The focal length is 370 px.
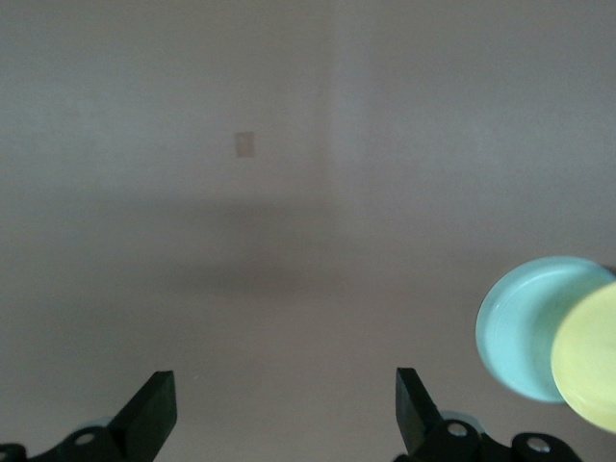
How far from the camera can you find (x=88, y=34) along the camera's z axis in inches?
17.33

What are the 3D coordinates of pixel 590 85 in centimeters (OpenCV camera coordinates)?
(29.8, -16.0, 39.4)

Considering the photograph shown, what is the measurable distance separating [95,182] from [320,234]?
0.967ft

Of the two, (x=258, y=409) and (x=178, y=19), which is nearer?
(x=178, y=19)

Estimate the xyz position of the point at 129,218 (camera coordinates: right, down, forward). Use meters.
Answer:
(-0.233, -0.022, 0.476)

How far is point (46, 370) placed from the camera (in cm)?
53.1

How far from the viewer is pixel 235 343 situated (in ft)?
1.61

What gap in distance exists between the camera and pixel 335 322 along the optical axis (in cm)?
47.2

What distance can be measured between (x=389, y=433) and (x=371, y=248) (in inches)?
9.93

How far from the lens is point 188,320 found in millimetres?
493

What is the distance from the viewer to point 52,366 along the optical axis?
0.53 metres

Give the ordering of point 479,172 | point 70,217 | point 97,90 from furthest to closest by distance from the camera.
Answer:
point 70,217 → point 97,90 → point 479,172

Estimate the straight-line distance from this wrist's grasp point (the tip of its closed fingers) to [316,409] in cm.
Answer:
37.4

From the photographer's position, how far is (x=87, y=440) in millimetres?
102

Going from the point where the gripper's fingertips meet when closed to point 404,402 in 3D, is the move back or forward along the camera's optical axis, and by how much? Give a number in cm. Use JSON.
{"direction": "back", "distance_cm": 3.1}

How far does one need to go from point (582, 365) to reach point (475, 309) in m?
0.13

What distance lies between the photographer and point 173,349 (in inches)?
19.79

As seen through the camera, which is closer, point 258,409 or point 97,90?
point 97,90

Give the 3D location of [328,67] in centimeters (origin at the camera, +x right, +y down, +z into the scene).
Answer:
(2.0, -18.9, 41.9)

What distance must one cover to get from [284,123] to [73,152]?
27.3 centimetres

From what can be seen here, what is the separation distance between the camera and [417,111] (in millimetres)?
417

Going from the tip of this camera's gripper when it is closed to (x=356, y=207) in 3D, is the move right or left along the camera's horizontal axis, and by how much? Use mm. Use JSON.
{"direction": "right", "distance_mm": 64}

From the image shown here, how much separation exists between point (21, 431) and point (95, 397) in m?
0.14

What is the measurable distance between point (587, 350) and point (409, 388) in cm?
42.5

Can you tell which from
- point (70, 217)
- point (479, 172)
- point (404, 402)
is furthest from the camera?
point (70, 217)

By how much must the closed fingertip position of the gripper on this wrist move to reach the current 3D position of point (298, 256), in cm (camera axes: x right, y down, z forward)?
(-0.5, -3.6, 29.7)

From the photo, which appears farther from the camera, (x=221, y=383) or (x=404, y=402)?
(x=221, y=383)
